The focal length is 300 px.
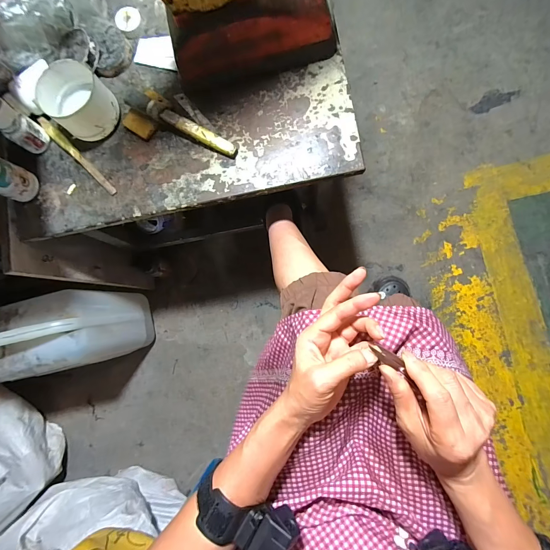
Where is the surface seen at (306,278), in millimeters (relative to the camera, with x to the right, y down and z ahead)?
(38, 5, 364)

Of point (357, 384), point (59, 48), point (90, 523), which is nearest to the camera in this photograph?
point (357, 384)

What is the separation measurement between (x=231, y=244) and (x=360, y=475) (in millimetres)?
628

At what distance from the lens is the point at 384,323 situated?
1.046ft

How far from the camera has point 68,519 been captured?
0.638 m

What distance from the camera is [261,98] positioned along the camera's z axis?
0.466 metres

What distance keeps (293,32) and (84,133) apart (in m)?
0.343

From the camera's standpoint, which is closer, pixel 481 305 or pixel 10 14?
pixel 10 14

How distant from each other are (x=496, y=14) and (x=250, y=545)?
1284 mm

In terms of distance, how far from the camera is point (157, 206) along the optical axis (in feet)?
1.526

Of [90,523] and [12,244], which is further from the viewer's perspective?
[90,523]

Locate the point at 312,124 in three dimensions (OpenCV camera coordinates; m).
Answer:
(0.057, -0.225, 0.450)

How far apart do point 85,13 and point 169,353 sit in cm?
71.8

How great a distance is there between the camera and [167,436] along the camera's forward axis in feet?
2.675

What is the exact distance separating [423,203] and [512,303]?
1.117 ft

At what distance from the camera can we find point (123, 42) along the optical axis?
49.5 cm

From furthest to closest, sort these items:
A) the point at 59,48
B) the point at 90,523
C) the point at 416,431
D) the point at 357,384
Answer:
the point at 90,523
the point at 59,48
the point at 357,384
the point at 416,431

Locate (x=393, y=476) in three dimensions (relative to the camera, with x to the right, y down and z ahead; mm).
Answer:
(132, 224, 325)

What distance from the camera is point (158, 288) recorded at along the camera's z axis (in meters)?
0.837

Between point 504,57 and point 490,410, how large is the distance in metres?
1.011

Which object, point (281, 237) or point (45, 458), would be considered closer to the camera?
point (281, 237)

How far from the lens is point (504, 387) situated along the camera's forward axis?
2.402 feet

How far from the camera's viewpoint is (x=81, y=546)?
1.623 ft
